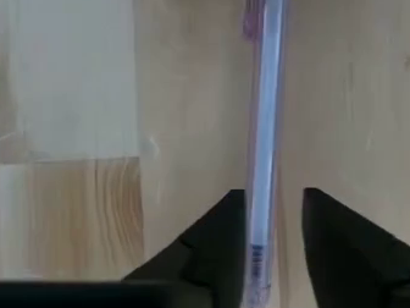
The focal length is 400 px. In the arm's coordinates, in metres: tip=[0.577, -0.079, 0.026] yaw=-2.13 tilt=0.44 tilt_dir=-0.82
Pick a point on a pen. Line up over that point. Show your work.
Pen: at (262, 124)
Spot straight below the gripper: (270, 205)
Gap right in the picture ≈ -0.003 m
Gap up in the picture ≈ 0.024 m
Picture right, in the arm's axes = (cos(yaw), sin(yaw)) = (cos(-2.13), sin(-2.13)) = (-0.531, -0.848)
Picture up, in the arm's axes = (-sin(yaw), cos(yaw)) = (0.848, -0.531)
Move = gap right · picture right + gap up · picture up = -0.003 · (-0.531, -0.848) + 0.024 · (0.848, -0.531) = (0.022, -0.010) m
Target = tip + move = (0.577, -0.079) + (0.022, -0.010) = (0.599, -0.089) m
Distance to move = √(0.022² + (-0.010)²) = 0.024 m
Already lined up (within 0.02 m)? 0.024 ≥ 0.02, so no
